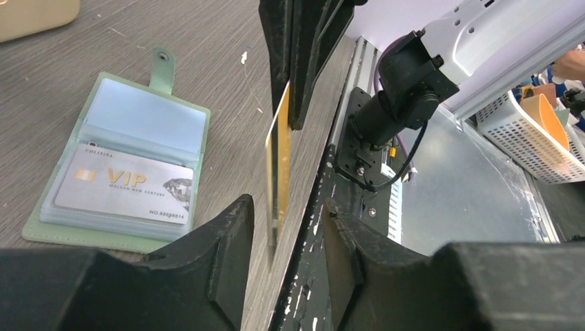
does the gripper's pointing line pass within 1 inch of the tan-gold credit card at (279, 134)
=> No.
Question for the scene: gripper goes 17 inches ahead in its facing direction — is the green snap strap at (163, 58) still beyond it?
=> No.
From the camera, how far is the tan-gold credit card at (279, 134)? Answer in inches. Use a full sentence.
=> From where the picture was taken, the tan-gold credit card at (279, 134) is about 5.1 inches away.
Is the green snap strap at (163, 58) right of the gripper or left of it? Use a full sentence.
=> The side of the gripper that the green snap strap at (163, 58) is on is the left.
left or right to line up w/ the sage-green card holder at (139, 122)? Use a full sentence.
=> From the hand's current position, the sage-green card holder at (139, 122) is to the left.
